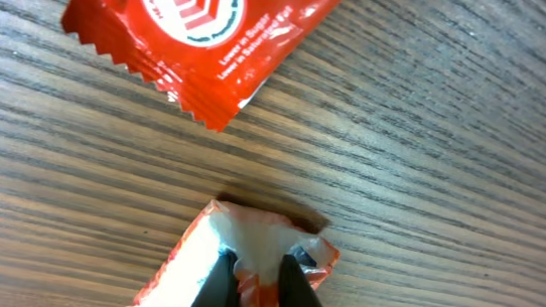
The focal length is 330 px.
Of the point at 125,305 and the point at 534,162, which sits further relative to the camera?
the point at 125,305

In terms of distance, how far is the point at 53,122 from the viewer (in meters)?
0.08

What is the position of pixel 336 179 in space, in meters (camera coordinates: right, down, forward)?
(0.018, 0.007, 0.092)

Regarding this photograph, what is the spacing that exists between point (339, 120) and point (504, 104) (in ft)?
0.12

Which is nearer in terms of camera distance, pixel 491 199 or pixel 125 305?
pixel 491 199

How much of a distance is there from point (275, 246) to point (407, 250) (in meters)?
0.06

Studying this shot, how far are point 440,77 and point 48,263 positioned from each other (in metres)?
0.15

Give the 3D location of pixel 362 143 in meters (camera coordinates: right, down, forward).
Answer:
(0.022, -0.003, 0.083)

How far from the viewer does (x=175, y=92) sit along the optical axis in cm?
6.1

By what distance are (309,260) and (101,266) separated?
0.08 meters

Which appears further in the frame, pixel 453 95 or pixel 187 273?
pixel 187 273

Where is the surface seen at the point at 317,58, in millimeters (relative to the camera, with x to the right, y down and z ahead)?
(9, -19, 67)

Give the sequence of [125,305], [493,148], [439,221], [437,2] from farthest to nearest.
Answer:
[125,305] → [439,221] → [493,148] → [437,2]

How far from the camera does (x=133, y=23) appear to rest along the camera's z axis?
0.05 meters

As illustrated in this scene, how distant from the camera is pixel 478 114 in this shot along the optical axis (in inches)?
3.07

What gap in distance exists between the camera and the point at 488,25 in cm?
6.3

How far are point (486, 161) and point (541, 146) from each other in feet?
0.04

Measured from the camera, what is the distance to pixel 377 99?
0.07 meters

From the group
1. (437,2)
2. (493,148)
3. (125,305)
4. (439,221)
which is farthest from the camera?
(125,305)

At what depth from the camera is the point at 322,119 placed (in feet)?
0.26

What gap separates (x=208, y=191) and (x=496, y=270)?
0.12m

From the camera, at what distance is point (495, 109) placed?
77 millimetres

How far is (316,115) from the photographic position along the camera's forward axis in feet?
0.25
